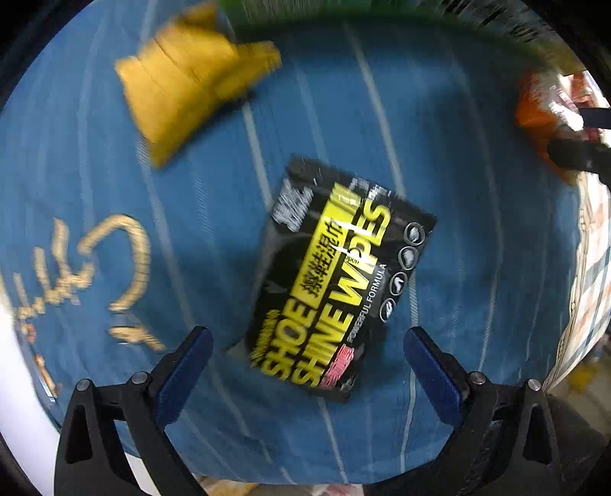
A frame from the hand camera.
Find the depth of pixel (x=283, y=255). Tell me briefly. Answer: 11.3 cm from the camera.
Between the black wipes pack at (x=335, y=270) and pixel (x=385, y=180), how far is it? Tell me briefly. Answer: Close to 5.0 cm.
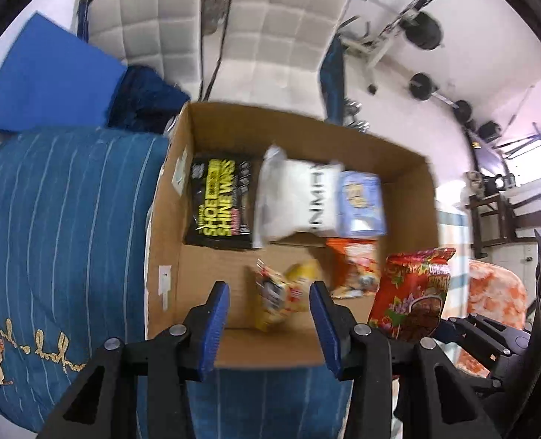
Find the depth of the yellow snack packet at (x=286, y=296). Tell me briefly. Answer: 24.7 cm from the camera.
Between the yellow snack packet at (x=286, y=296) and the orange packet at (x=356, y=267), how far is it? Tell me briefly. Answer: Close to 9.2 cm.
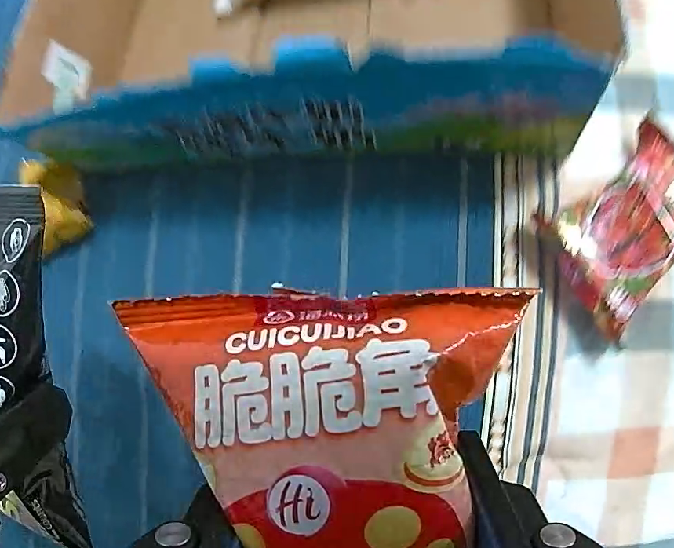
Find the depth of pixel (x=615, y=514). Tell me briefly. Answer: 24.2 cm from the camera.
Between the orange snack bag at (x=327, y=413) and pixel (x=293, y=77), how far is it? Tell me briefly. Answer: Close to 17.7 cm.
